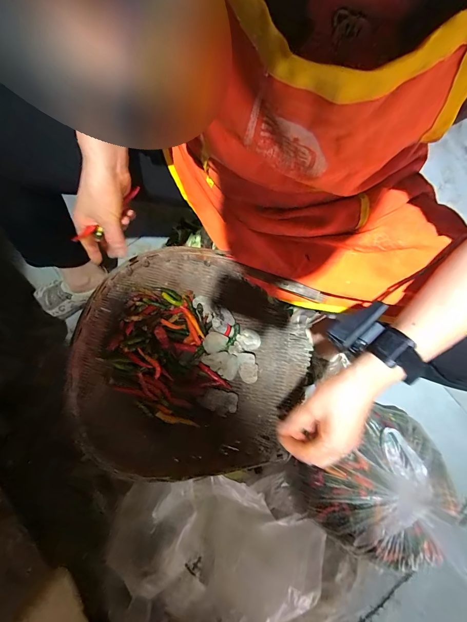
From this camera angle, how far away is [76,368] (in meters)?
0.426

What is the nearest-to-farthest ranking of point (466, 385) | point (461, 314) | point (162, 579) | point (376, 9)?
point (376, 9), point (461, 314), point (466, 385), point (162, 579)

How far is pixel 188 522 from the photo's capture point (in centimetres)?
55.6

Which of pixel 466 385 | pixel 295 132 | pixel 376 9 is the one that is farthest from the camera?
pixel 466 385

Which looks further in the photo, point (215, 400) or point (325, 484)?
point (325, 484)

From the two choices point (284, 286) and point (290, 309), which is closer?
point (284, 286)

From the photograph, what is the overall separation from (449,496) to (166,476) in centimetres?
59.6

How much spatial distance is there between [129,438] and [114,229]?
0.293m

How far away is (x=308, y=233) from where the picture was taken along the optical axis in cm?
41.2

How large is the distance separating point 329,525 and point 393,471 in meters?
0.175

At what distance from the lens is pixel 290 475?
64.3 cm

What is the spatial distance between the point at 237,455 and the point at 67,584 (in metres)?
0.404

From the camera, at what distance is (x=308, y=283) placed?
43.8cm

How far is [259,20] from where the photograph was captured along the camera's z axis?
16.5 cm

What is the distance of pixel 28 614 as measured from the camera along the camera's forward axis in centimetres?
47.5

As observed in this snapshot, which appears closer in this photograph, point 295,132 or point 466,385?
point 295,132

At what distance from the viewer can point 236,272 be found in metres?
0.469

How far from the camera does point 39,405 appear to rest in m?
0.707

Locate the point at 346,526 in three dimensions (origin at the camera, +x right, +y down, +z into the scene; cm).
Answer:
(22.5, 43.0, 60.2)

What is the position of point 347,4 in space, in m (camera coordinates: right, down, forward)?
(0.063, -0.170, 0.168)

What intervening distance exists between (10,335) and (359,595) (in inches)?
36.54

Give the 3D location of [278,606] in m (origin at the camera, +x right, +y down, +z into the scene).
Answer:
(0.076, 0.500, 0.512)

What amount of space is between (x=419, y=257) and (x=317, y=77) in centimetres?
28.8
